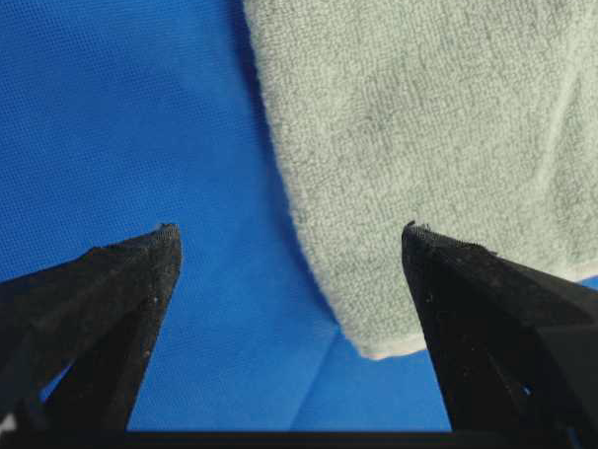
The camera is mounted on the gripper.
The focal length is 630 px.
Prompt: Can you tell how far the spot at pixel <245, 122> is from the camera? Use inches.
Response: 9.7 inches

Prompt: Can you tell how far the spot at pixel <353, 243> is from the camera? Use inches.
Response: 9.4 inches

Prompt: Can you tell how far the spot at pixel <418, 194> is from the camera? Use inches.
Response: 9.4 inches

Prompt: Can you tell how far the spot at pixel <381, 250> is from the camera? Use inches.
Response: 9.5 inches

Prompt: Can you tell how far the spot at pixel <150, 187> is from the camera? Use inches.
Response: 9.8 inches

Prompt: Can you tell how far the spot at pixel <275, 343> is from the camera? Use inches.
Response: 10.6 inches

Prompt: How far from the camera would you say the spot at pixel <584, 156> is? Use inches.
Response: 9.7 inches

